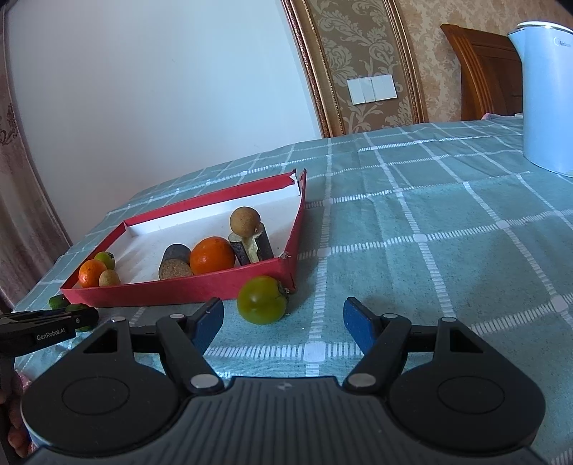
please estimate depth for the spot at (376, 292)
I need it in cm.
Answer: 18 centimetres, roughly.
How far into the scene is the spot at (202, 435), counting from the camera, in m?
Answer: I'd say 0.04 metres.
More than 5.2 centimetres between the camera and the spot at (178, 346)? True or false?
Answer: true
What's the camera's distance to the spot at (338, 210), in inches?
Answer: The depth is 12 inches.
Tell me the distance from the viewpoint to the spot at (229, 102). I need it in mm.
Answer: About 833 millimetres.
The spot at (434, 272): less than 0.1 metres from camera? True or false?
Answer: false
